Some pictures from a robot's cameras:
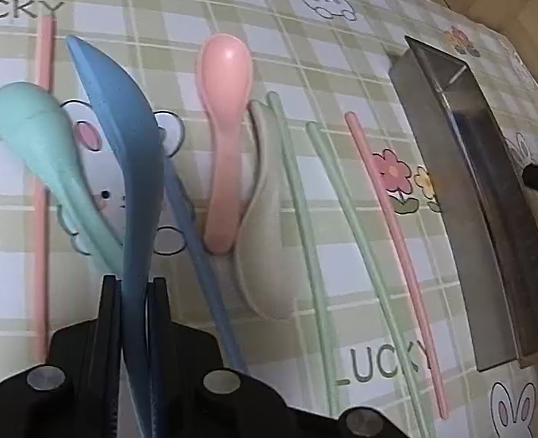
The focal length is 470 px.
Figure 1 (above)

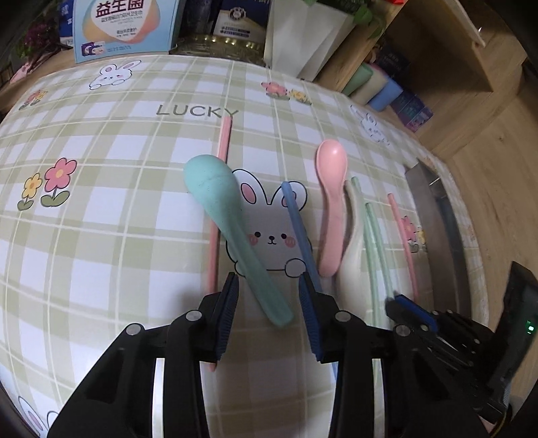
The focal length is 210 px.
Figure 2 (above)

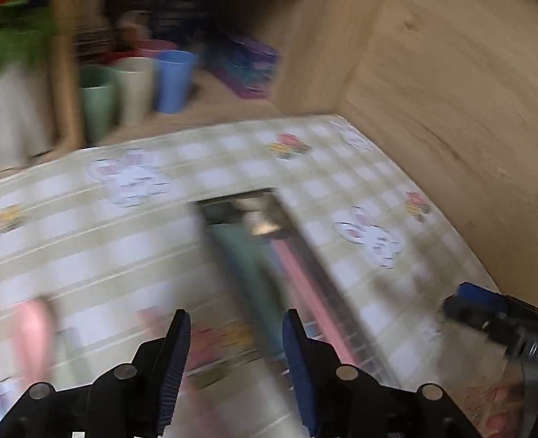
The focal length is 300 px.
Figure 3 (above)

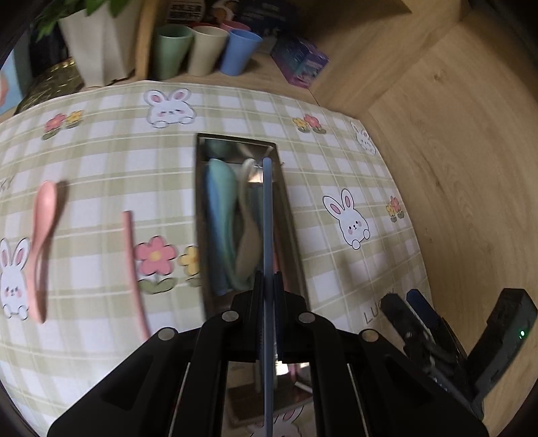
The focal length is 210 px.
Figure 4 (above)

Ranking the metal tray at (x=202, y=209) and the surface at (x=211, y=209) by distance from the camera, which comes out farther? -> surface at (x=211, y=209)
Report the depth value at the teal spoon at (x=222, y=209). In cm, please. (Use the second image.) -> 14.2
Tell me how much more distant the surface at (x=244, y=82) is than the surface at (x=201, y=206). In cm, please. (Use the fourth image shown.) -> 20.2
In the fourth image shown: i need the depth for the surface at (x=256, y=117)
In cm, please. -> 30.8
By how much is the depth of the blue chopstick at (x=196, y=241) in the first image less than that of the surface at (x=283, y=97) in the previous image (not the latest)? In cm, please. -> 35.1
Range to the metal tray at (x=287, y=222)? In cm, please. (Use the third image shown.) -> 30.8
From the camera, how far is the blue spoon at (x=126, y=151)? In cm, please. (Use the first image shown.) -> 12.5
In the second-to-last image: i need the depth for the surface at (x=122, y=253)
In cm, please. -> 26.3
